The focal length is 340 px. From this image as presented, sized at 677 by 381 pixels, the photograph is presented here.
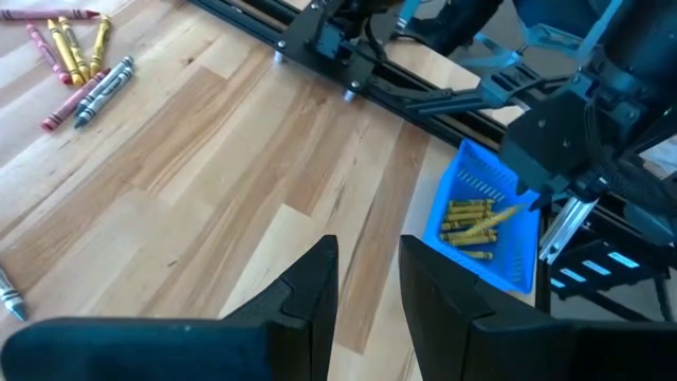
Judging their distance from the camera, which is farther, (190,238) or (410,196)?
(410,196)

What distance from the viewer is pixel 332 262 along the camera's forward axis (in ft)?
0.275

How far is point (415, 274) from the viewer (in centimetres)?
8.5

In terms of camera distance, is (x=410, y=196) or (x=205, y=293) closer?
(x=205, y=293)

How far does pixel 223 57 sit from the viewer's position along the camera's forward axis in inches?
16.85

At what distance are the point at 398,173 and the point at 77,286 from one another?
1.113 ft

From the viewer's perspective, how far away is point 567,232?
430mm

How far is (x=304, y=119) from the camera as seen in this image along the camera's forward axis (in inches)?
16.68

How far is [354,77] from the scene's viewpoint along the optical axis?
0.452 m

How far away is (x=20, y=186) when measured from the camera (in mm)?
288

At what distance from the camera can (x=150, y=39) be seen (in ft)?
1.327

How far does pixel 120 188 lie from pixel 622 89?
40.1 cm

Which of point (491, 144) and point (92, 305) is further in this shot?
point (491, 144)

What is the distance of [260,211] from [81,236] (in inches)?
5.98

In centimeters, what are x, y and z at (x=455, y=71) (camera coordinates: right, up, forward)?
(19.3, 20.6, 57.6)

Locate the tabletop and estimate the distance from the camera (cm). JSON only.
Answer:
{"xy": [212, 181], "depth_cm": 34.7}

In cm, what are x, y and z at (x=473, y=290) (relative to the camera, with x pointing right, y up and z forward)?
(2.7, -1.9, 6.8)
